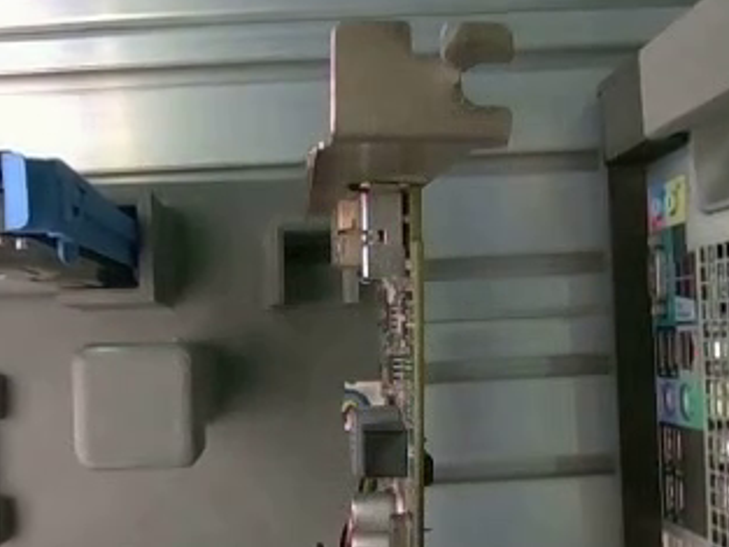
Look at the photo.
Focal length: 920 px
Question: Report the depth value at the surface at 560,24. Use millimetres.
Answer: around 369 millimetres

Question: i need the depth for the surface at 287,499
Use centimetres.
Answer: around 34.5 centimetres

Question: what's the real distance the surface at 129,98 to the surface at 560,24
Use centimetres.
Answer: around 16.9 centimetres

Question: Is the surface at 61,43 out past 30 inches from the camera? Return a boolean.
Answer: false

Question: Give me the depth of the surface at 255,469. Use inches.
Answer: around 13.6 inches

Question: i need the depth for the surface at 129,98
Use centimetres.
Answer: around 35.8 centimetres

